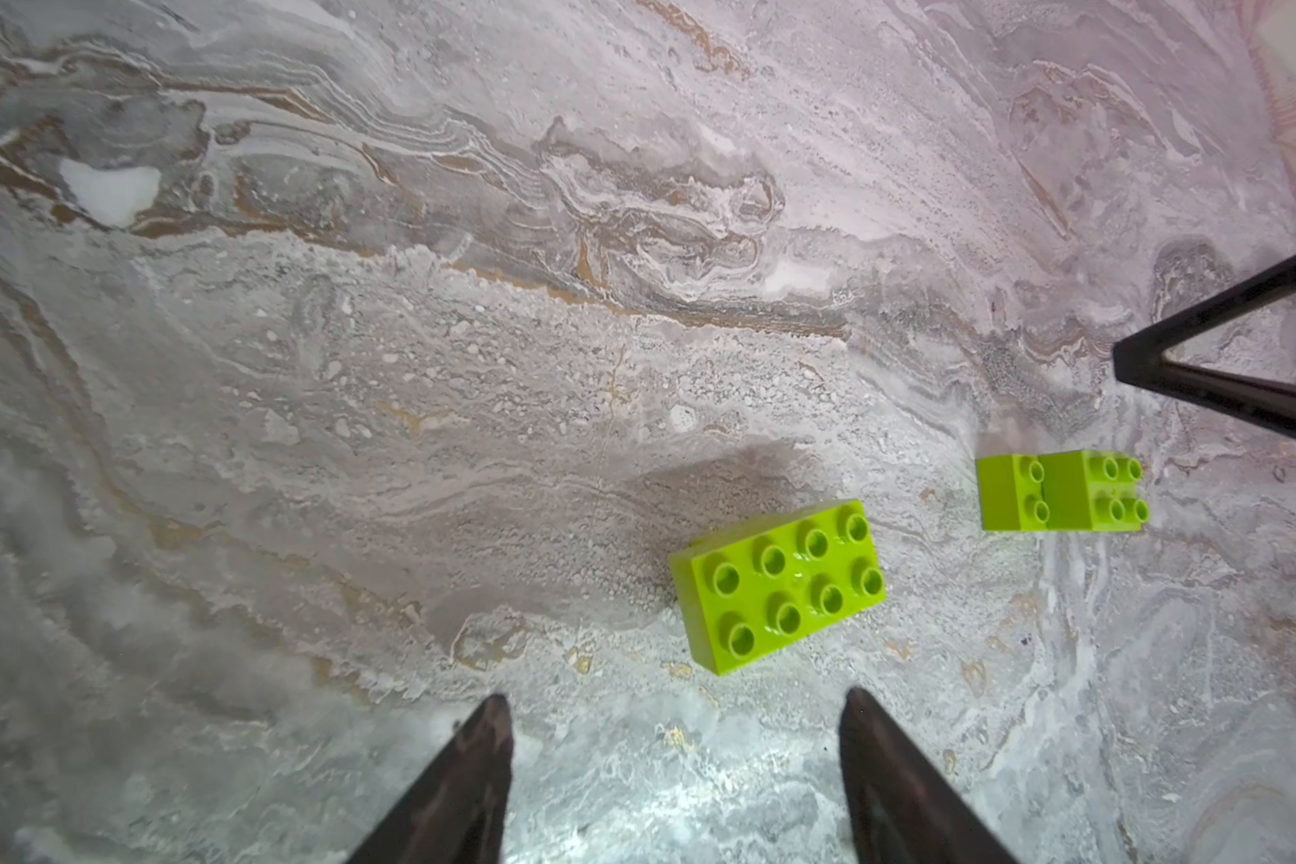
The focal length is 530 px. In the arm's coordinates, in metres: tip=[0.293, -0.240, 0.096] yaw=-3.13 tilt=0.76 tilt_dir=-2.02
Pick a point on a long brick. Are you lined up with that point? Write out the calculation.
Long brick: at (779, 585)
Spot straight below the gripper: (579, 634)
Error right in the picture ≈ 0.051 m
Error up in the picture ≈ 0.015 m
Picture right, in the arm's axes = (cos(yaw), sin(yaw)) = (cos(-3.13), sin(-3.13)) = (-1.000, -0.012)
Picture up, in the arm's axes = (-sin(yaw), cos(yaw)) = (0.012, -1.000)
Move = error right · picture right + error up · picture up = 0.051 · (-1.000, -0.012) + 0.015 · (0.012, -1.000) = (-0.051, -0.016) m
Target = tip + move = (0.293, -0.240) + (-0.051, -0.016) = (0.242, -0.256) m
Distance to move = √((-0.051)² + (-0.016)²) = 0.053 m
Lined up (within 0.02 m)? 0.053 ≥ 0.02, so no
